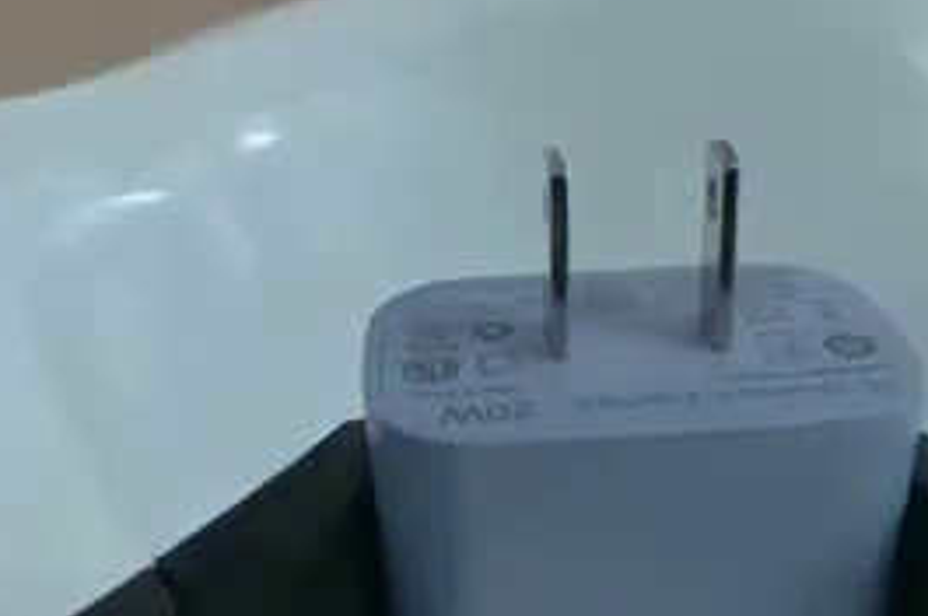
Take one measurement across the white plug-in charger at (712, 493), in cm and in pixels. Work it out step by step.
Physical size ≈ 3.9 cm
Edge pixels: (383, 522), (909, 477)
Size in pixels = sqrt((909 - 383)^2 + (522 - 477)^2) = 528 px
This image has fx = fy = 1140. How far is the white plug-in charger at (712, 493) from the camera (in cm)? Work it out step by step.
Depth = focal length * physical size / size in pixels = 1140 * 3.9 / 528 = 8.4 cm
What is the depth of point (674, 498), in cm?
8.0
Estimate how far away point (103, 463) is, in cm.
20.7
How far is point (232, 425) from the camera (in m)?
0.208
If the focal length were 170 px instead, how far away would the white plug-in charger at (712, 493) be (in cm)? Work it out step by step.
Depth = focal length * physical size / size in pixels = 170 * 3.9 / 528 = 1.3 cm
